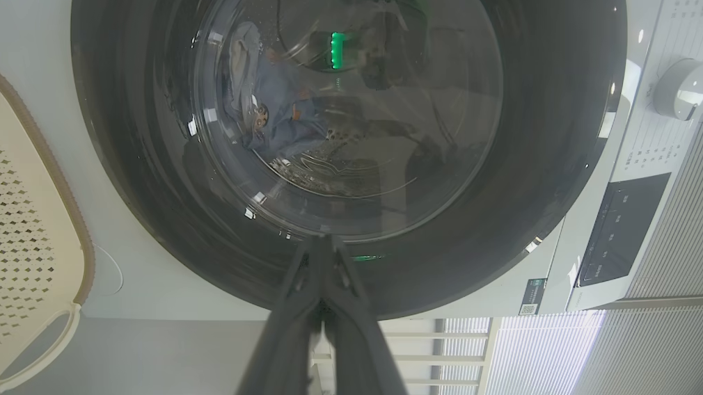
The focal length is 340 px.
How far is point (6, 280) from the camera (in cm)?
39.7
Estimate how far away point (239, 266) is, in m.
0.387
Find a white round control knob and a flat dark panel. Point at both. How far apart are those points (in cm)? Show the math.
White round control knob: at (685, 87), depth ≈ 29.4 cm
Flat dark panel: at (616, 234), depth ≈ 39.4 cm
Offset in the image plane ≈ 14.1 cm
Depth offset = 39.4 - 29.4 = 10.0 cm
Distance = sqrt(offset in the image plane^2 + depth offset^2) = sqrt(14.1^2 + 10.0^2) = 17.3 cm
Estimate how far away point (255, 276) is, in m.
0.394
